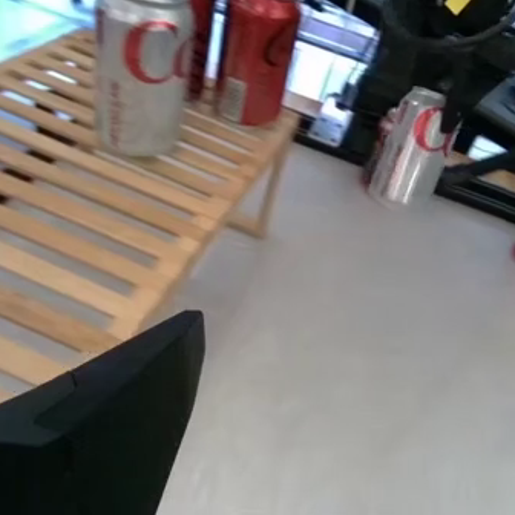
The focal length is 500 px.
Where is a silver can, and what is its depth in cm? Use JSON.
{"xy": [144, 17], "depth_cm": 31.8}
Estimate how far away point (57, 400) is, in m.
0.065
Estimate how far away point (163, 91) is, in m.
0.360
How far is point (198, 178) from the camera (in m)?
0.393
